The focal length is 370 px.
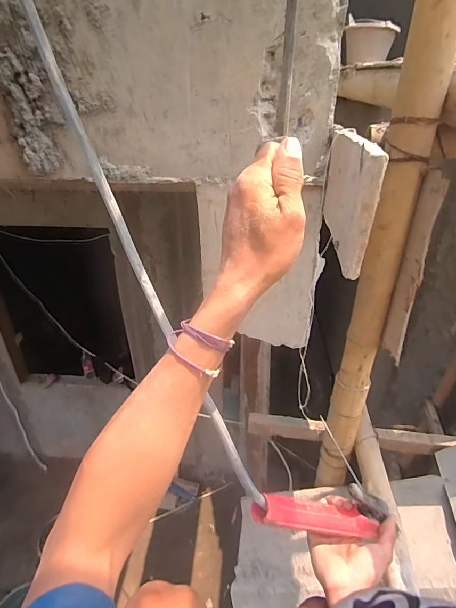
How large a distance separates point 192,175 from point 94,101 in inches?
5.43

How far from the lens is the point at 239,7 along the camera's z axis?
0.378 meters

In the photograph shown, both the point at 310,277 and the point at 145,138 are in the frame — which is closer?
the point at 145,138

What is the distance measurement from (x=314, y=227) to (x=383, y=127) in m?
0.394

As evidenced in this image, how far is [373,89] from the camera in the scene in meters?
1.088

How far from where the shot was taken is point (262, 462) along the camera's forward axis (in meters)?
1.625

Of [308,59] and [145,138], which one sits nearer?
[308,59]

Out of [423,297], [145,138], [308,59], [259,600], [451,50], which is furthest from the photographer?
[423,297]

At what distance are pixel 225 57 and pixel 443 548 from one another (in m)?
1.213

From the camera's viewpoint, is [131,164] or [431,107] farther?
[431,107]

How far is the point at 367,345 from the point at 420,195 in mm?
371

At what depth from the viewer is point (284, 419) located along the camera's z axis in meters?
1.278

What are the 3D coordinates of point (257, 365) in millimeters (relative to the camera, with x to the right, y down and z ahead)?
(109, 231, 1383)

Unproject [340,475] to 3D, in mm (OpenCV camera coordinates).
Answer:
(349, 535, 1149)

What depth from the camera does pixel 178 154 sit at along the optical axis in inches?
18.09

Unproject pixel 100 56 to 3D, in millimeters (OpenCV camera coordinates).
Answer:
(-141, -273, 407)

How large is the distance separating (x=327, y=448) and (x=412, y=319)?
1526mm

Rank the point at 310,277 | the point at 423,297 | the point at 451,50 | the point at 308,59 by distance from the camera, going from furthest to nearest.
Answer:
the point at 423,297 > the point at 451,50 > the point at 310,277 > the point at 308,59

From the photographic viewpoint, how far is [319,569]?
45.8 cm

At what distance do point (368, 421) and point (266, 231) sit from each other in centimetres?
106.8

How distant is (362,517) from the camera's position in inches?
19.54

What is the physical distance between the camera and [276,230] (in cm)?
27.1

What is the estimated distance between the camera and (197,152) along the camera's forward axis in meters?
0.456
